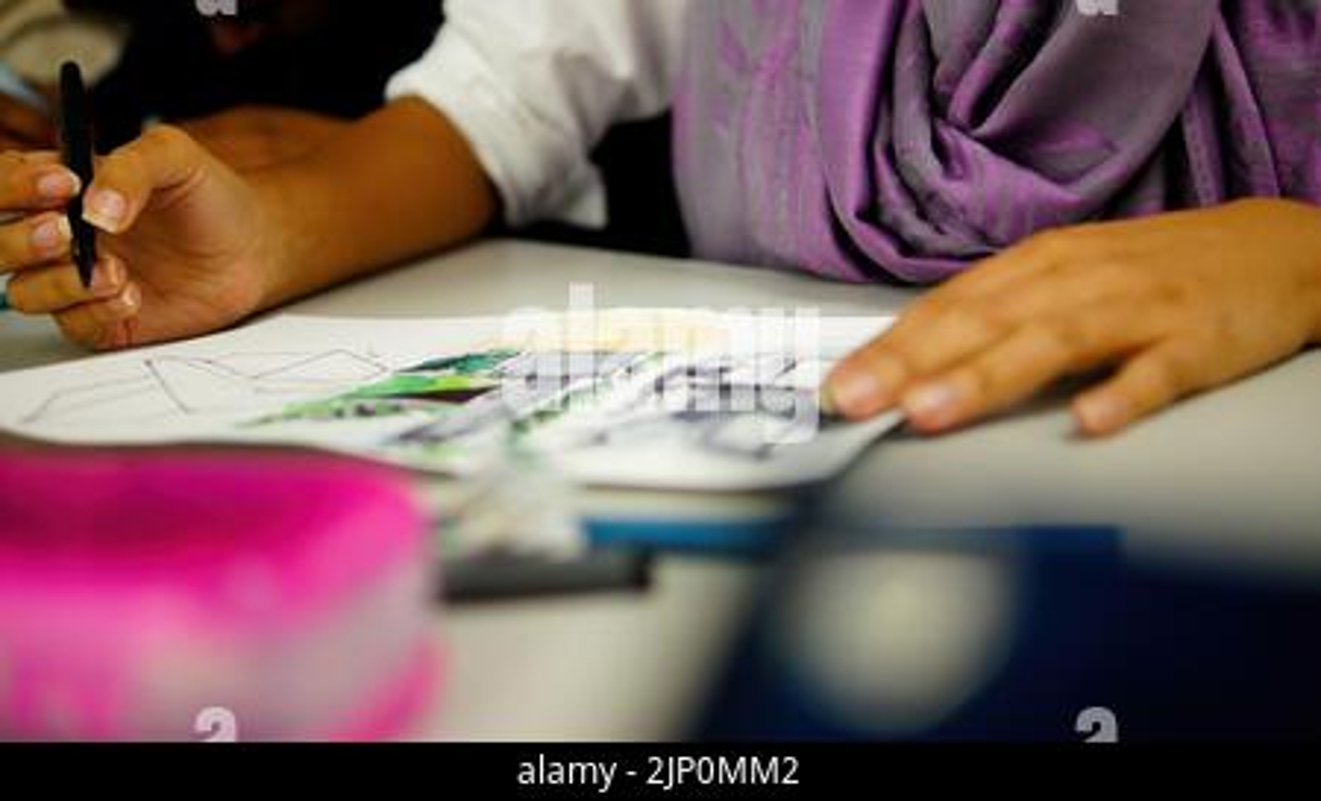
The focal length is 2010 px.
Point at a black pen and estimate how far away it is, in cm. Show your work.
Pixel: (77, 162)
Edges: (68, 63), (86, 286)
Size in pixels = √((86 − 68)² + (286 − 63)²) = 224 px
Real size ≈ 10.0 cm
Distance from the camera = focal length × real size ÷ size in pixels = 2010 × 10.0 ÷ 224 = 89.7 cm
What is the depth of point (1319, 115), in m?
0.942
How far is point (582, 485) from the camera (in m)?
0.720
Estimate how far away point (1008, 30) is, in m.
0.956
